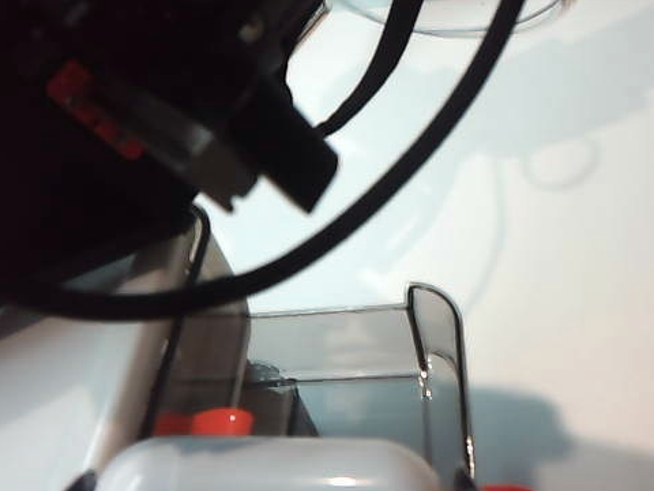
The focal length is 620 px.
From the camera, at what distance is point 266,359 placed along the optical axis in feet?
0.764

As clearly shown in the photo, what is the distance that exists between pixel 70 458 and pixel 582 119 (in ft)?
1.093

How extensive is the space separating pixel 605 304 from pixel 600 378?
0.038 metres

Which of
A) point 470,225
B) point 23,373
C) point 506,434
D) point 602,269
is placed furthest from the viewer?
point 470,225

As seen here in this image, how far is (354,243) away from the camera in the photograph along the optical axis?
34.2cm

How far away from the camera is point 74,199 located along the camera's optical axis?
13.4cm

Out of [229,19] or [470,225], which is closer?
[229,19]

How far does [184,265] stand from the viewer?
0.158 metres

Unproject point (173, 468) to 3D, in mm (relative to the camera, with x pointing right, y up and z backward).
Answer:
(-22, -32, -89)

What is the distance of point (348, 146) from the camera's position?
1.291 feet

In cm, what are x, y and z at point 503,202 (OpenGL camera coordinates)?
(9.6, 2.3, -33.5)

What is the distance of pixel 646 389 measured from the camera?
25.4 centimetres

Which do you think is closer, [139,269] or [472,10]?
[139,269]

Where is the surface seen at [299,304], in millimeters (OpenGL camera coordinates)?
(-15, -31, -324)

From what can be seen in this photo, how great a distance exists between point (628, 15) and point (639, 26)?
1.5 cm

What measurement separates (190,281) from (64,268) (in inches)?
1.24

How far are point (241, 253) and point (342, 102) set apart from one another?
0.115 metres

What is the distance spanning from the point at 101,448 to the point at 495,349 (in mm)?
202

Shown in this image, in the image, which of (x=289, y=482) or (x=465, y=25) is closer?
(x=289, y=482)

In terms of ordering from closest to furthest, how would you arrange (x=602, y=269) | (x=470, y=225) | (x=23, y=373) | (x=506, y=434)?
(x=23, y=373), (x=506, y=434), (x=602, y=269), (x=470, y=225)

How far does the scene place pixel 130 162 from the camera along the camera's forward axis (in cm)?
12.6

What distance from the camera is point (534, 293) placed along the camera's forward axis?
295 millimetres

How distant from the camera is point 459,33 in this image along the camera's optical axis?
44.3 centimetres
